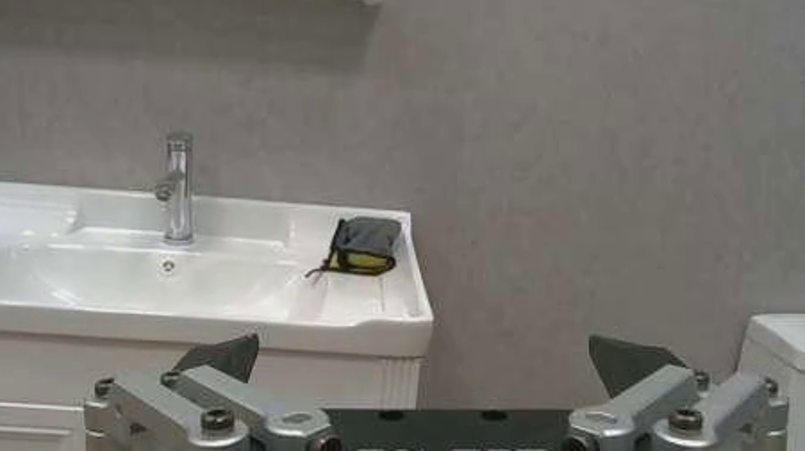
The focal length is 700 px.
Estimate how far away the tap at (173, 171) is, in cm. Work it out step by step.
True size ~ 19.9 cm
Endpoints: (173, 132), (175, 245)
Size in pixels = sqrt((175 - 173)**2 + (245 - 132)**2) = 113 px
Distance from the camera = focal length * true size / size in pixels = 700 * 19.9 / 113 = 123.3 cm
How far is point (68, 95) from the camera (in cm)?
122.6
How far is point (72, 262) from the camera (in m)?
1.154
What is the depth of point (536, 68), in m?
1.236
